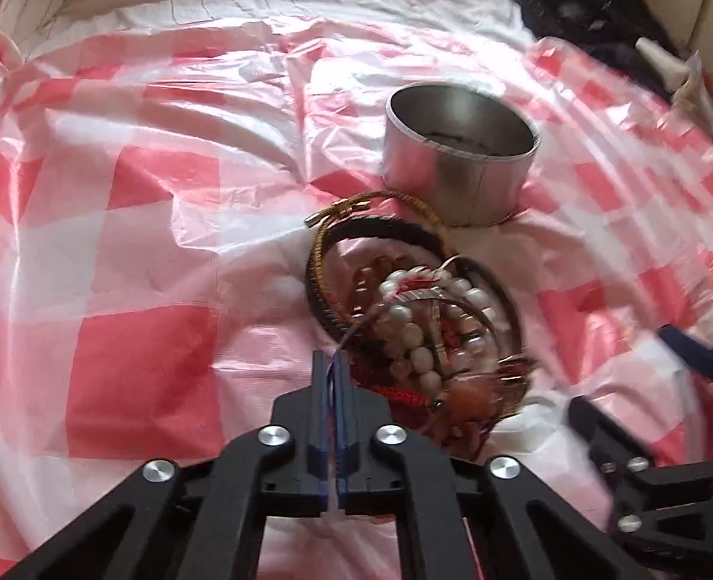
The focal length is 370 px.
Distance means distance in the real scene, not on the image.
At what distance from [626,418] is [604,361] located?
3.8cm

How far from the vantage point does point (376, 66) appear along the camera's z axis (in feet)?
1.05

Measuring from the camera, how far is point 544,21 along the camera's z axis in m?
0.58

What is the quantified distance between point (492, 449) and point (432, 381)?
0.142 feet

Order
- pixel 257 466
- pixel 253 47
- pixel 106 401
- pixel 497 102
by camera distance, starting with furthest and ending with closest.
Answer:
pixel 253 47, pixel 497 102, pixel 106 401, pixel 257 466

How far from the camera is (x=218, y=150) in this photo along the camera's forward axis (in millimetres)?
195

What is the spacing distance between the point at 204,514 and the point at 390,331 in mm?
95

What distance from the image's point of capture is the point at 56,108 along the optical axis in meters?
0.16

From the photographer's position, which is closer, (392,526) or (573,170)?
(392,526)

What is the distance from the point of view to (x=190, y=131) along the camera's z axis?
0.635 ft

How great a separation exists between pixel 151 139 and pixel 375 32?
33.6 cm

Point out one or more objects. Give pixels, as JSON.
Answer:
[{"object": "round metal tin", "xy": [460, 152]}]

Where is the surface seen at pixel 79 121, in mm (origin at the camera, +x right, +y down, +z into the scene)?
(-168, -102, 163)

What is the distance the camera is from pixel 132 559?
0.132ft

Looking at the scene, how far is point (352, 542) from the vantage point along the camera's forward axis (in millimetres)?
99

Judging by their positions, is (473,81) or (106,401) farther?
(473,81)

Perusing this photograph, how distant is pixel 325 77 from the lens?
0.29 m

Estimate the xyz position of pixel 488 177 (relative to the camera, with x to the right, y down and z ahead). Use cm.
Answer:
(7.2, -5.9, 18.5)
